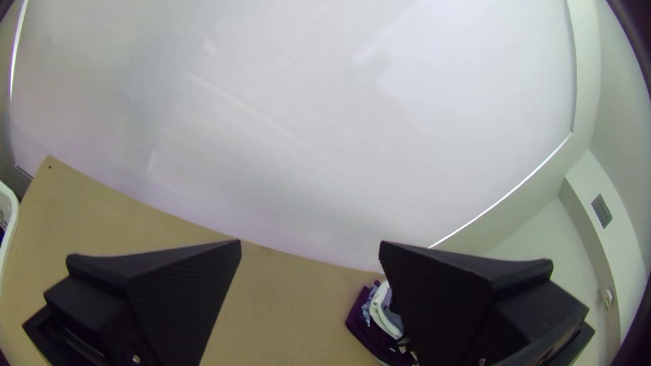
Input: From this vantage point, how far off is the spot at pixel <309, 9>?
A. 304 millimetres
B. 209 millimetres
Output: A
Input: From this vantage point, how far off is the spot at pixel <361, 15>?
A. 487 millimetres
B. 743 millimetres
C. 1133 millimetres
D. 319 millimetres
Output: D
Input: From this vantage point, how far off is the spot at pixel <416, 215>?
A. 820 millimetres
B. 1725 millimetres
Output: A
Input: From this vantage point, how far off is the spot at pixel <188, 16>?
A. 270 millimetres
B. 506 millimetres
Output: A
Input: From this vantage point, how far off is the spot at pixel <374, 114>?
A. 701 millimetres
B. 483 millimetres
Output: B
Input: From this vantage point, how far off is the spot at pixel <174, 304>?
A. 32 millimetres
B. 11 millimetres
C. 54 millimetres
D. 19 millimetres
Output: C
